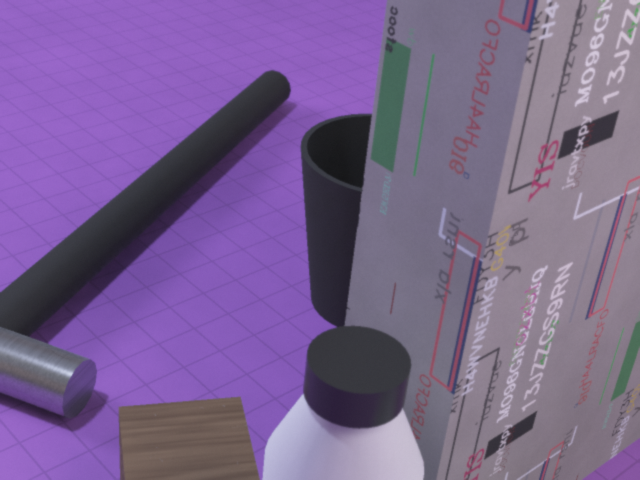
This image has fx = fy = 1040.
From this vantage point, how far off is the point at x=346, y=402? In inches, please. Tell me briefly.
Approximately 11in.
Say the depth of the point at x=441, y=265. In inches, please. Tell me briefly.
Approximately 12in.
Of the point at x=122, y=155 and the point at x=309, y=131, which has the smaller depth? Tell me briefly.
The point at x=309, y=131, I think.
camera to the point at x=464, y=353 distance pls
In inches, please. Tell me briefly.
Estimated at 13in.
